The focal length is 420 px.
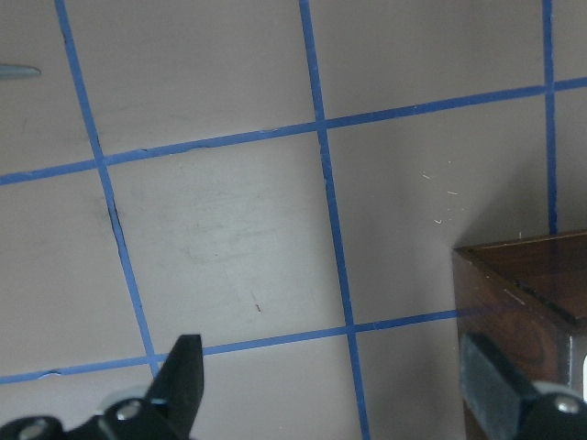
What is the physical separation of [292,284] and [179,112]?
0.741ft

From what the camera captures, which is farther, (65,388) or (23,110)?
(65,388)

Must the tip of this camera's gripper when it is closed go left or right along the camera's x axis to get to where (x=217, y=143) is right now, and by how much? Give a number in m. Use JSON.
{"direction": "left", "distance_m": 0.098}

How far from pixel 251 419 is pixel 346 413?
0.375ft

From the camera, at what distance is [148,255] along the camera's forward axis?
0.478 meters

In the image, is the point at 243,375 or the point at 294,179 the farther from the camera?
the point at 243,375

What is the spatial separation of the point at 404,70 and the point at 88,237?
0.390 metres

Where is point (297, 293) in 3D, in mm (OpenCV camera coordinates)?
(0, 86, 486)

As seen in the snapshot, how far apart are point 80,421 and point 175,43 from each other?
0.457 metres

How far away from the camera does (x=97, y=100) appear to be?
17.72 inches

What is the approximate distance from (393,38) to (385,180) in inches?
5.77

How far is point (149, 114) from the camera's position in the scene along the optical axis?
452 mm

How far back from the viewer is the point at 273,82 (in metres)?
0.446

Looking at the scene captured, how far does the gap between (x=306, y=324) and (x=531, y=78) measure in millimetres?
360

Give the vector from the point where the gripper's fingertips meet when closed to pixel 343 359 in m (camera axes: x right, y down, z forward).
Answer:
(0.042, 0.108, 0.339)

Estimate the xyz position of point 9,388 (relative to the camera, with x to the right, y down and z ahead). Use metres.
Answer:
(-0.347, 0.204, 0.507)

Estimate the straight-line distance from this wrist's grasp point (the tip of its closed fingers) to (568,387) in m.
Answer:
0.239

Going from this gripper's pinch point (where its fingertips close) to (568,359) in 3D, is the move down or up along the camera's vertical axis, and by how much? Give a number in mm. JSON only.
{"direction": "down", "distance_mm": 42}

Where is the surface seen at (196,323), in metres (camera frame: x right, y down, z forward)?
(-0.117, 0.121, 0.492)

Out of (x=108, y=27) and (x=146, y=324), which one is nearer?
(x=108, y=27)

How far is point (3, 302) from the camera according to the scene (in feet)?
1.604

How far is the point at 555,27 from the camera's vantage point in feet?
1.425

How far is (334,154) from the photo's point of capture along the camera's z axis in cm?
45.8

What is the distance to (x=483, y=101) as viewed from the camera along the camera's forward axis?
447 millimetres

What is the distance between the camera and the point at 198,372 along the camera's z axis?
0.142 m
